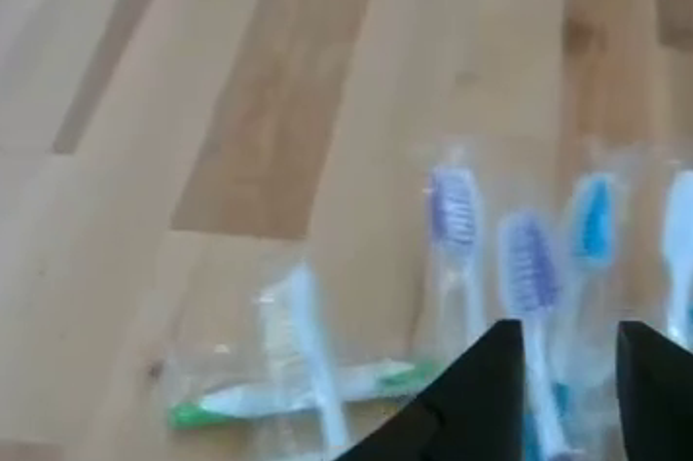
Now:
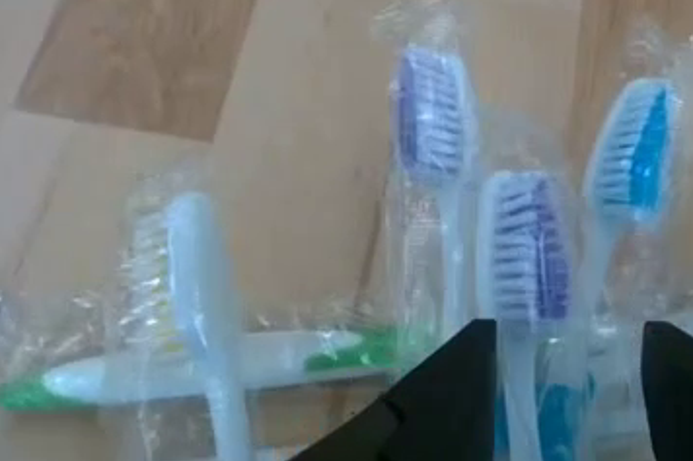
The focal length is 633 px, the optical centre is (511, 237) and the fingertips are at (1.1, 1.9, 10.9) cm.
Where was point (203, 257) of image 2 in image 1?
[315, 304]
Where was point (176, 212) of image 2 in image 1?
[293, 276]
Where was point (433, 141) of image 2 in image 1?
[454, 224]
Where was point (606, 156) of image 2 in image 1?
[571, 224]
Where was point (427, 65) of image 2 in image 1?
[448, 176]
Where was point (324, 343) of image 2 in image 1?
[390, 370]
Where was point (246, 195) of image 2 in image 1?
[330, 274]
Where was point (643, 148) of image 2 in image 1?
[594, 216]
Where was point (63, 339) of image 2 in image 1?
[210, 376]
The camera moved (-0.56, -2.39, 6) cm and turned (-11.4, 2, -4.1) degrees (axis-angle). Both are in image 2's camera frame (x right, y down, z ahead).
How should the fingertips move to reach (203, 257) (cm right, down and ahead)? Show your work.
In image 1: (315, 304)
Lens distortion: small
With the camera's turn undone = (315, 304) rotated by (11.4, -2, 4.1) degrees = (290, 163)
Shift in y = 163 − 257 = -94 px
Pixels from centre = 163 − 237 = -74 px
Depth = (focal length × move down − pixels from centre × move ahead) / shift = (633 × (-2.39) − (-74) × 6) / (-94) = (-1512.87 − (-444)) / (-94) = -1068.87 / (-94) = 11.4 cm
Right of the camera = (x − centre x) × depth / focal length = (203 − 511) × 11.4 / 633 = -5.5 cm
Down from the camera = (y − centre y) × depth / focal length = (257 − 237) × 11.4 / 633 = 0.4 cm
Offset = (right, down, depth) − fingertips = (-5.5, 0.4, 11.4) − (1.1, 1.9, 10.9) = (-6.6, -1.5, 0.5) cm
Between the fingers? no
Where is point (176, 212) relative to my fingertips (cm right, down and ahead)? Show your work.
In image 1: (293, 276)
Lens distortion: small
With the camera's turn undone = (293, 276) rotated by (11.4, -2, 4.1) degrees = (268, 132)
Shift in x = 268 − 176 = 92 px
Pixels from centre = 268 − 511 = -243 px
Depth = (focal length × move right − pixels from centre × move ahead) / shift = (633 × (-0.56) − (-243) × 6) / 92 = (-354.48 − (-1458)) / 92 = 1103.52 / 92 = 12.0 cm
Right of the camera = (x − centre x) × depth / focal length = (176 − 511) × 12.0 / 633 = -6.4 cm
Down from the camera = (y − centre y) × depth / focal length = (212 − 237) × 12.0 / 633 = -0.5 cm
Offset = (right, down, depth) − fingertips = (-6.4, -0.5, 12.0) − (1.1, 1.9, 10.9) = (-7.5, -2.4, 1.1) cm
Between the fingers? no
